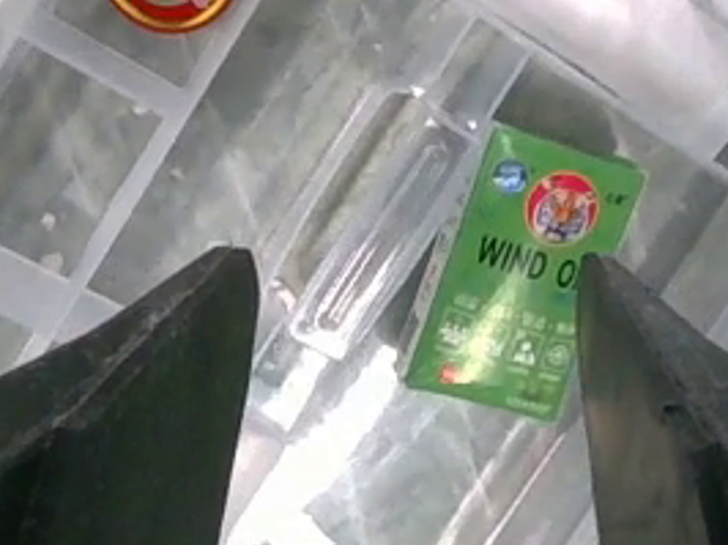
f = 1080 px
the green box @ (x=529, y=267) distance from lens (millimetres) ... 211
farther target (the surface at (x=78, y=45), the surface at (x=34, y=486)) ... surface at (x=78, y=45)
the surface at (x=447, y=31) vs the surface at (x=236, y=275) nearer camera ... surface at (x=236, y=275)
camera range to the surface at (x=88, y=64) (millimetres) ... 209
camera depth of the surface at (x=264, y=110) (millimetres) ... 217
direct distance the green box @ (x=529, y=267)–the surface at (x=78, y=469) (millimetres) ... 139
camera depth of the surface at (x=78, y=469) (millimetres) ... 85
